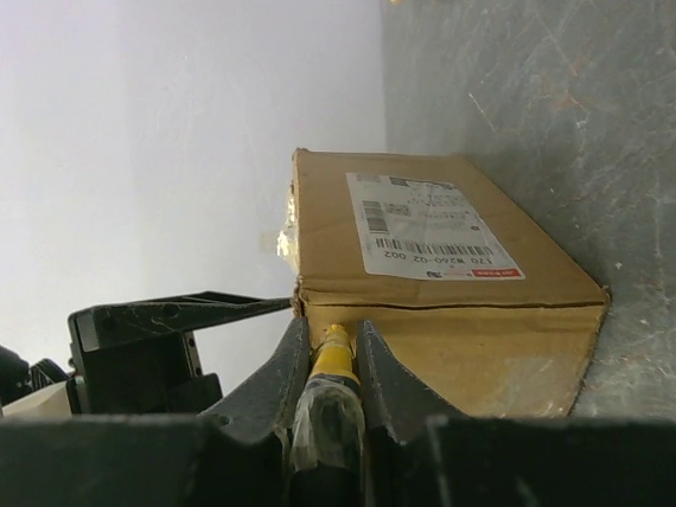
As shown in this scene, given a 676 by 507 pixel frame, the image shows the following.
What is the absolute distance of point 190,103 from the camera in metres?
0.74

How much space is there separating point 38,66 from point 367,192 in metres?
0.70

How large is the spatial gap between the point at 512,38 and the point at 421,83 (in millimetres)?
211

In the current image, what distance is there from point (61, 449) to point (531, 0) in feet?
0.98

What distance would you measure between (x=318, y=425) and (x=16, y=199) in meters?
0.84

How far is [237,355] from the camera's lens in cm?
78.3

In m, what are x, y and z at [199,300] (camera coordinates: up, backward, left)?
(-0.029, -0.288, 0.086)

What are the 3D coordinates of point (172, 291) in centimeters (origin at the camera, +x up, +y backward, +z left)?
(-6.4, -76.5, 27.2)

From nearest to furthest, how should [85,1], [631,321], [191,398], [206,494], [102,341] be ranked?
[206,494], [631,321], [102,341], [191,398], [85,1]

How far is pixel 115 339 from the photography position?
23.7 cm

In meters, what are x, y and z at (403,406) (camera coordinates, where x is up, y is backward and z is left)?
(-0.026, -0.078, -0.011)

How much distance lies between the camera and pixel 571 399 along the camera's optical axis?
9.13 inches

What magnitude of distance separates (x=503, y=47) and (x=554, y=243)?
135 mm

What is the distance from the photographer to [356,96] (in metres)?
0.76

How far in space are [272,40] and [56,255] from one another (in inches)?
19.24

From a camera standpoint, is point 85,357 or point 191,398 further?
point 191,398

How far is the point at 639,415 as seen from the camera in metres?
0.18

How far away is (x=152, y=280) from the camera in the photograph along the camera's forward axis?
29.99 inches

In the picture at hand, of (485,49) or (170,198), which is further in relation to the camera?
(170,198)

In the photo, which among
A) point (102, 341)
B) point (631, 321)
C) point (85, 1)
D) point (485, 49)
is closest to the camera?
point (631, 321)

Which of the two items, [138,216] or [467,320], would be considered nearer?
[467,320]

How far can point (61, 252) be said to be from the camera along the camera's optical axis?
0.75 meters

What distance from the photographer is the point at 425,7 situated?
453 millimetres
